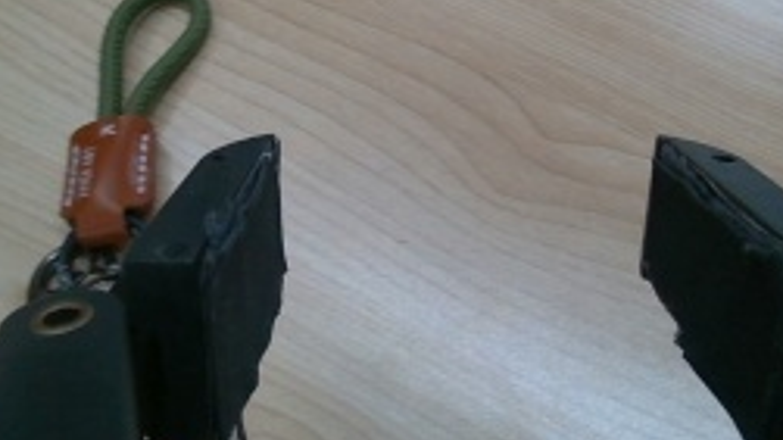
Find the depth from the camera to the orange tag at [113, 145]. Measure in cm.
Somewhere near 19.9 centimetres.
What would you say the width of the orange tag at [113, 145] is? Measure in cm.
Maybe 2.5 centimetres.
